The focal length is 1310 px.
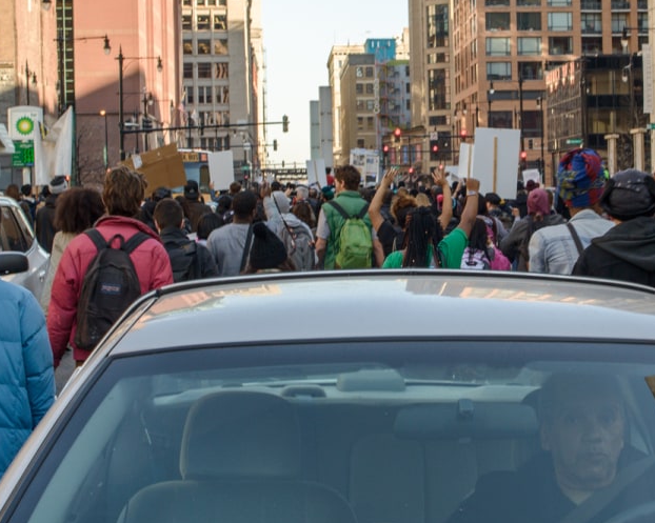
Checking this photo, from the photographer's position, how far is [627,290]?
3642 millimetres

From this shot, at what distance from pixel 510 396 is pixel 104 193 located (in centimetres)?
507

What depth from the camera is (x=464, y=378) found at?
276 centimetres

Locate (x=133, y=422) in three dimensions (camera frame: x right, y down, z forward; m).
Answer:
(-0.39, 0.32, 2.73)

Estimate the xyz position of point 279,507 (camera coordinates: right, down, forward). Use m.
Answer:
(-0.09, 0.48, 2.62)

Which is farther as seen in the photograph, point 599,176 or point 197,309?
point 599,176

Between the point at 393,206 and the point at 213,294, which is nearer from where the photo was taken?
the point at 213,294

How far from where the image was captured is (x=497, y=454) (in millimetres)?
2823

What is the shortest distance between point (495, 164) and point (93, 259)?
11073mm

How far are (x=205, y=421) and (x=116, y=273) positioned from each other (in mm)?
4428

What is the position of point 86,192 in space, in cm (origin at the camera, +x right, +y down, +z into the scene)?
(-139, -41, 784)

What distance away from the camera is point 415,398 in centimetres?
287

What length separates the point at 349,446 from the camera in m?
2.82

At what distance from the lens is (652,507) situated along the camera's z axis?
264 cm

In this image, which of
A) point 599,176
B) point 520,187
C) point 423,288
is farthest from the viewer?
point 520,187

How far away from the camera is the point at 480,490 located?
265 cm

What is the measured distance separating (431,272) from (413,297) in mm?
564

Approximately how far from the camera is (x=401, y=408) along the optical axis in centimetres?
285

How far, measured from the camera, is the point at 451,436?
2844 millimetres

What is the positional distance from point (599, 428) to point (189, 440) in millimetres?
896

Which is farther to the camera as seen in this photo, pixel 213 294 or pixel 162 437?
pixel 213 294

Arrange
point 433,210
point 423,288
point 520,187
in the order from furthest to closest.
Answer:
point 520,187
point 433,210
point 423,288

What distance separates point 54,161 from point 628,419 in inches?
1131
